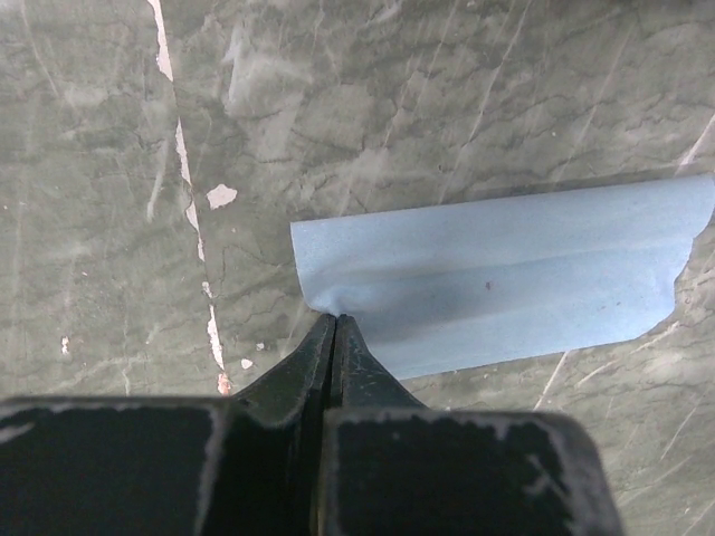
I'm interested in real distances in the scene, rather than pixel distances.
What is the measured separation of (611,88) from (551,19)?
0.096 ft

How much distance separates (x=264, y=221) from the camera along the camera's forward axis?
136 mm

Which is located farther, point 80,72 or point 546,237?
point 546,237

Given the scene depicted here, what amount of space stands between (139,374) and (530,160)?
15.0cm

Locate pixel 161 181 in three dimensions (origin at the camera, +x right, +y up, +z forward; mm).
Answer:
(-57, 26, 127)

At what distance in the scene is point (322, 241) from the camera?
0.455 feet

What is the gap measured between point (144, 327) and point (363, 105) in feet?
0.329

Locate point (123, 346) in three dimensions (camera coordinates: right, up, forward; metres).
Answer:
(-0.079, -0.026, 0.146)

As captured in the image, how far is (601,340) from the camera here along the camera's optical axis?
0.168 meters

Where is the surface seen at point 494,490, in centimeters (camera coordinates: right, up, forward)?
(0.9, -1.5, 3.0)

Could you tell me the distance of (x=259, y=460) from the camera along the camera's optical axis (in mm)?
40

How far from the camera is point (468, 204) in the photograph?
140mm

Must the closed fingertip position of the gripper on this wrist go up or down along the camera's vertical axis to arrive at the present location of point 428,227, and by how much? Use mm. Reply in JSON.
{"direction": "up", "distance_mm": 33}

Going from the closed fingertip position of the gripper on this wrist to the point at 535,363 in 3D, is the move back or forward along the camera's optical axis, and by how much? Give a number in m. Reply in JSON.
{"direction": "forward", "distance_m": 0.021}

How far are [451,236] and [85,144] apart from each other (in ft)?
0.364

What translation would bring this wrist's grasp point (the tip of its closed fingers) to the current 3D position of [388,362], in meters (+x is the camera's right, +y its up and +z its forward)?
(0.010, -0.015, 0.010)

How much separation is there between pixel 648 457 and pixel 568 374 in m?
0.073

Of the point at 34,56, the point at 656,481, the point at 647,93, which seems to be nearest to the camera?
the point at 34,56

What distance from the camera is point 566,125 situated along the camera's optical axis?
135 mm

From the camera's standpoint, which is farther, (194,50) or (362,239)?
(362,239)

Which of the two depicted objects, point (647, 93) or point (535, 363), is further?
point (535, 363)

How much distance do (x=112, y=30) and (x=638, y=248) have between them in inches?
6.94

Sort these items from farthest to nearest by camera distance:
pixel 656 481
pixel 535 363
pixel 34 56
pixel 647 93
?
pixel 656 481
pixel 535 363
pixel 647 93
pixel 34 56

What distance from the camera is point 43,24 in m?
0.109

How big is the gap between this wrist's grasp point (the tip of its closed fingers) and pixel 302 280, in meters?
0.025

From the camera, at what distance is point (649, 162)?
0.471ft

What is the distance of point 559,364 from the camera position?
172 mm
